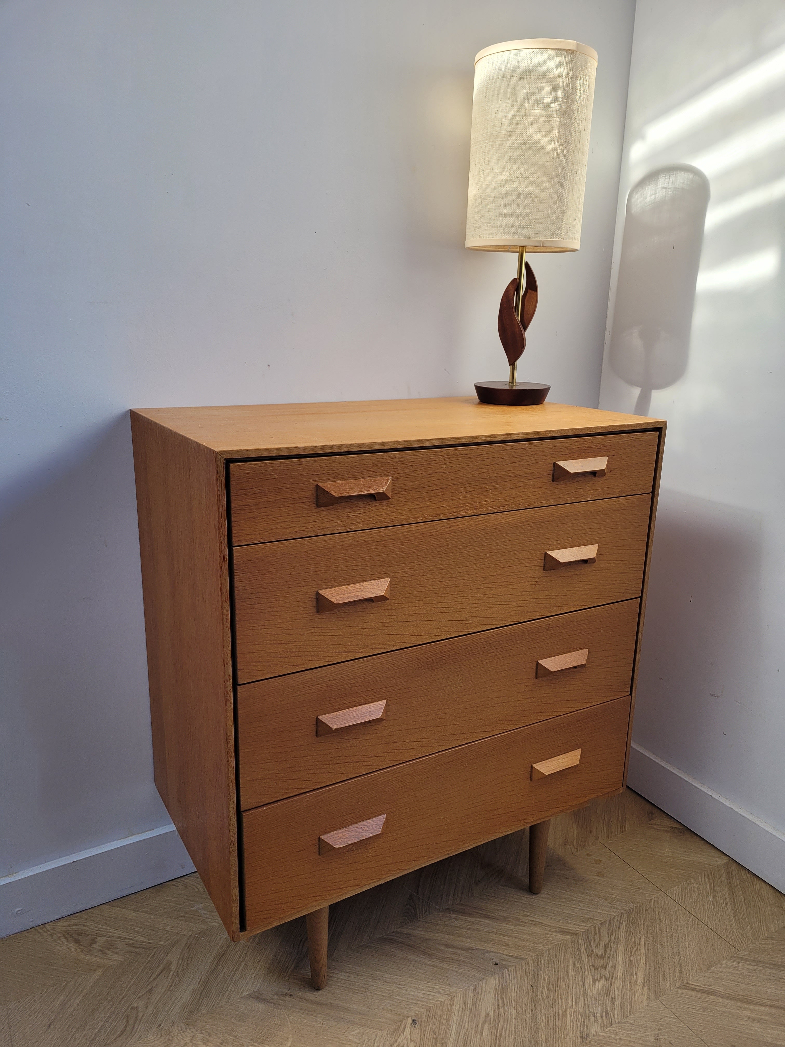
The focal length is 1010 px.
Prompt: How far is the table lamp at (x=529, y=175) from where the picture was taken? No need to be exact.
Response: 1.9 metres

Prompt: How far is the spot at (x=119, y=670) from where the picture was taken? No need to be exact.
Response: 1.9 metres

Prompt: How far is the top drawer at (x=430, y=483) from where the picture was taken? No need to be exact.
Response: 1.6 metres

